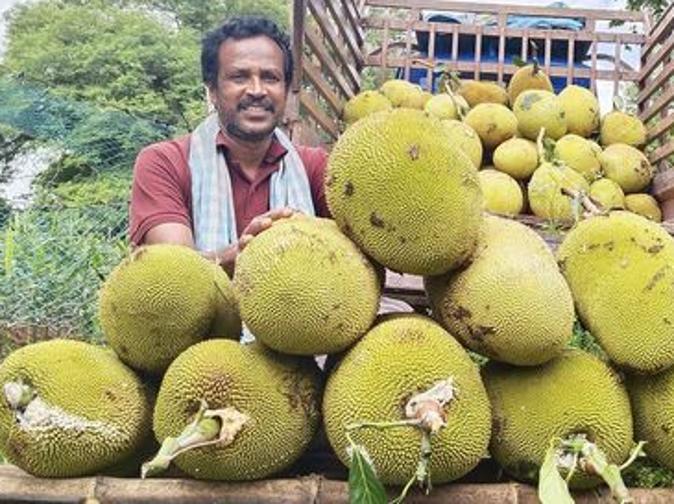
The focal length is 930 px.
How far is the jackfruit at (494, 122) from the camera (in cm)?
427.3
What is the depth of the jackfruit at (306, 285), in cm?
123.3
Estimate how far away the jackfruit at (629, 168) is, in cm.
415.0
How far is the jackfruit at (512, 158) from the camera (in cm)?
405.1
